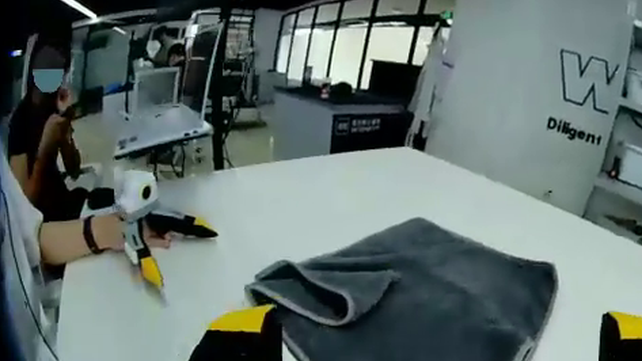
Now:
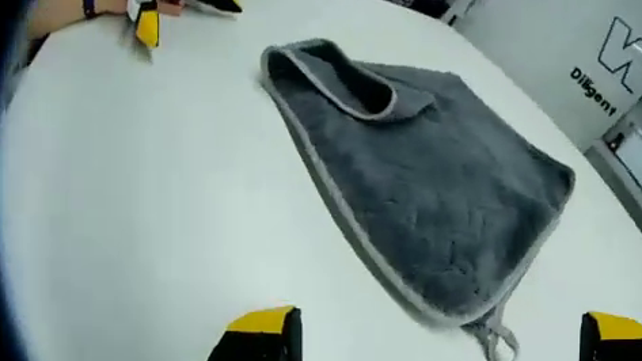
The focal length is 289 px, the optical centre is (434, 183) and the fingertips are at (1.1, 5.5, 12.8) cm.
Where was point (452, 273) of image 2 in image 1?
out of view
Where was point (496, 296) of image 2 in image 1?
out of view
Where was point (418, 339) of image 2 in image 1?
out of view
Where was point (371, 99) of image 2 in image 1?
[336, 306]
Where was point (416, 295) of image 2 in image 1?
out of view
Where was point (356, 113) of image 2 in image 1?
[329, 321]
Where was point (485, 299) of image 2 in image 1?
out of view
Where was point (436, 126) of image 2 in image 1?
[404, 297]
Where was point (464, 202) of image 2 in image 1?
[439, 359]
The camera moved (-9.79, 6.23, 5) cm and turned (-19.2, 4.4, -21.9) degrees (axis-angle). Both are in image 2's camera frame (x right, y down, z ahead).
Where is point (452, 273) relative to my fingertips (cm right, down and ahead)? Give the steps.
Match in image 1: out of view, so can't triangulate
Estimated depth ≈ 19.5 cm
Right of the camera ≈ 1.3 cm
Down from the camera ≈ 6.3 cm
From the fingertips = (right, down, depth) − fingertips = (1.3, 6.3, 19.5) − (1.1, 5.5, 12.8) = (0.2, 0.8, 6.7) cm
Is that point where the fingertips would close? no
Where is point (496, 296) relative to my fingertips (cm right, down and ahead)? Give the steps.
Match in image 1: out of view, so can't triangulate
Estimated depth ≈ 20.3 cm
Right of the camera ≈ 4.7 cm
Down from the camera ≈ 8.5 cm
From the fingertips = (right, down, depth) − fingertips = (4.7, 8.5, 20.3) − (1.1, 5.5, 12.8) = (3.6, 3.0, 7.5) cm
Is that point where the fingertips would close? no
